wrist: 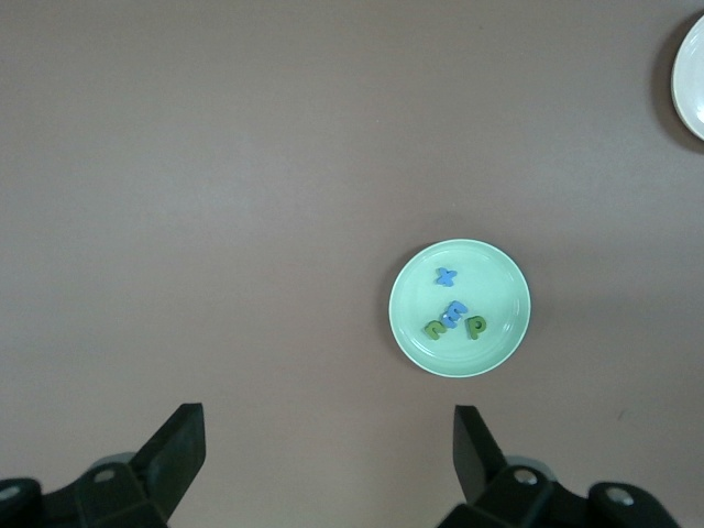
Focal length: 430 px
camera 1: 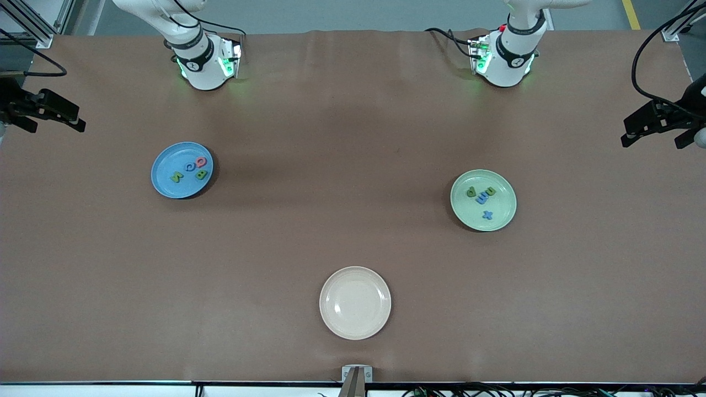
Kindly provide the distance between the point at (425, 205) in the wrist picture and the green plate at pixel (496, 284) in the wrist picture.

Close to 155mm.

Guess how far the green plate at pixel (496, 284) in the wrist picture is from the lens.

It's roughly 618mm from the lens.

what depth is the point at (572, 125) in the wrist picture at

Its depth is about 596mm.

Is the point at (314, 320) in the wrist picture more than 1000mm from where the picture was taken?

no

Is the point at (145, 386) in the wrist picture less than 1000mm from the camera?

yes

